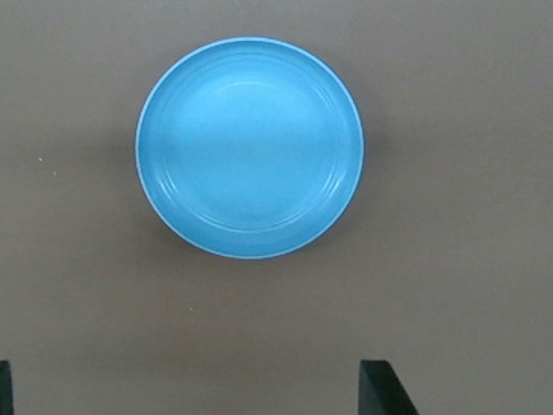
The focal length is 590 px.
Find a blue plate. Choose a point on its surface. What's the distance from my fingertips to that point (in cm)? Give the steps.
Where the fingertips would meet: pixel (187, 374), depth ~ 16.4 cm
Blue plate: pixel (247, 134), depth ~ 52.6 cm
Forward = object depth - fingertip depth = 52.6 - 16.4 = 36.2 cm
Right of the fingertips ~ 3.1 cm
Down from the fingertips ~ -7.8 cm
Total distance = sqrt(forward**2 + right**2 + down**2) = sqrt(36.2**2 + 3.1**2 + (-7.8)**2) = 37.2 cm
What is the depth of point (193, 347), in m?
0.578
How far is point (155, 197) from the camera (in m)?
0.524
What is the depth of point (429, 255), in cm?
55.1
